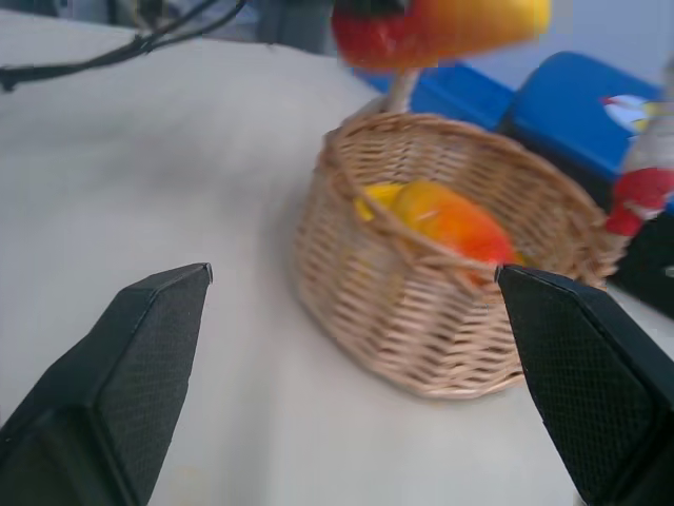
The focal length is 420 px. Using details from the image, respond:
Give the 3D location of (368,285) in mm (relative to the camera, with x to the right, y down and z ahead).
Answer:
(22, 19, 243)

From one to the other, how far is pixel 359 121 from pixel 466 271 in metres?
0.15

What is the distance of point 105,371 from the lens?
57 mm

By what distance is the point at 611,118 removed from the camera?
428mm

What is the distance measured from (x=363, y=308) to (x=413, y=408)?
0.227 ft

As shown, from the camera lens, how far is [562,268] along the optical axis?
294 millimetres

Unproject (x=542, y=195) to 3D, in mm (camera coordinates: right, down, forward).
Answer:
(172, -46, 335)

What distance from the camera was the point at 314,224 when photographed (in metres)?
0.26

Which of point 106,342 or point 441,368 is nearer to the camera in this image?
point 106,342

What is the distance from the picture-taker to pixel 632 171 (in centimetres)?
20.3

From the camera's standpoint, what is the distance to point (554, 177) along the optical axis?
32.1 centimetres

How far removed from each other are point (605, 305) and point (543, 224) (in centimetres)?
29.2

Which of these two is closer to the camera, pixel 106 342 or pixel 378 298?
pixel 106 342

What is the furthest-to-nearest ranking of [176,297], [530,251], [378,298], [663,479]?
[530,251] > [378,298] > [176,297] > [663,479]

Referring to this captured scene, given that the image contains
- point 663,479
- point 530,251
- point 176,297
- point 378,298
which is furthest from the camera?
point 530,251

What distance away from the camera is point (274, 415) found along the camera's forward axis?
23.0cm

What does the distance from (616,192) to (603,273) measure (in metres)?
0.04

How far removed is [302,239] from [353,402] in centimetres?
10.7

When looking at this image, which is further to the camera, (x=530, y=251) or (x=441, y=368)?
(x=530, y=251)

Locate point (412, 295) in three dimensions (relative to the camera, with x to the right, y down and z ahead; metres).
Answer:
(0.045, 0.024, 0.227)

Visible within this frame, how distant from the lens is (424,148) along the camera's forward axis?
0.36 metres

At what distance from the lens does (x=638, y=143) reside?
20.0 centimetres
